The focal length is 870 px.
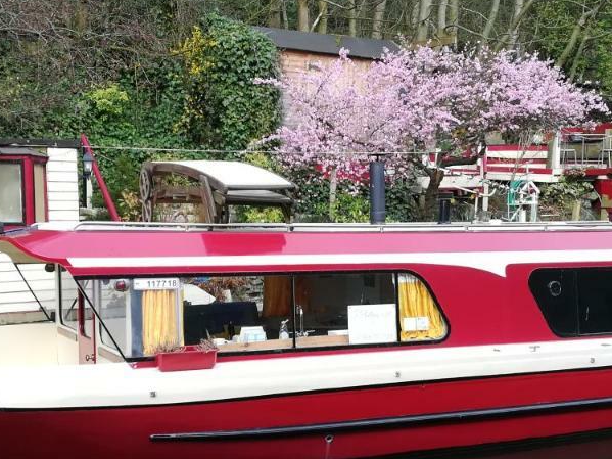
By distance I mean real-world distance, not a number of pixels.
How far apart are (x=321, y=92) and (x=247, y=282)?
1043 centimetres

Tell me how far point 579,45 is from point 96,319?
19633 millimetres

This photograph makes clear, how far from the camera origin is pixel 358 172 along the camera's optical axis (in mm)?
16449

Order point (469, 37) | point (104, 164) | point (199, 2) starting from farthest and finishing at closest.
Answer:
point (469, 37), point (199, 2), point (104, 164)

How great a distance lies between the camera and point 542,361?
25.6 ft

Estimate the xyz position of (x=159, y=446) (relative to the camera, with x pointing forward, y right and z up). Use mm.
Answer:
(6625, -1128, -1673)

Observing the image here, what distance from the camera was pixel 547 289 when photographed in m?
8.16

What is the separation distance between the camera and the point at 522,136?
19.3 metres

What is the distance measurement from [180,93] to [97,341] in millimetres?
11428

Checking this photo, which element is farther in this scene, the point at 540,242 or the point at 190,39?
the point at 190,39

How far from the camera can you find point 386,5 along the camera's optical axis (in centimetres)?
2590

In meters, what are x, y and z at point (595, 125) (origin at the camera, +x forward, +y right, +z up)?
(20.89, 6.93, 2.49)

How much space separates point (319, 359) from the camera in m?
7.03

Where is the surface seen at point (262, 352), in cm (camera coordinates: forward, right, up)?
(697, -36, -99)

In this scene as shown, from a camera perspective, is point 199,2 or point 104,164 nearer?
point 104,164

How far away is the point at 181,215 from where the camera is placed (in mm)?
10699

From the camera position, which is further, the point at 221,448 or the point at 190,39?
the point at 190,39

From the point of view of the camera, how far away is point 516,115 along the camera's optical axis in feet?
57.0

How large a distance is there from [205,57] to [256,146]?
7.16 ft

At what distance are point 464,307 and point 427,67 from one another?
35.0ft

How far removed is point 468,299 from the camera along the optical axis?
775 cm

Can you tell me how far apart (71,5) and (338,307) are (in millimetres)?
11863

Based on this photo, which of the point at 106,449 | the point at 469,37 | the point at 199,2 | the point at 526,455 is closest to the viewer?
the point at 106,449
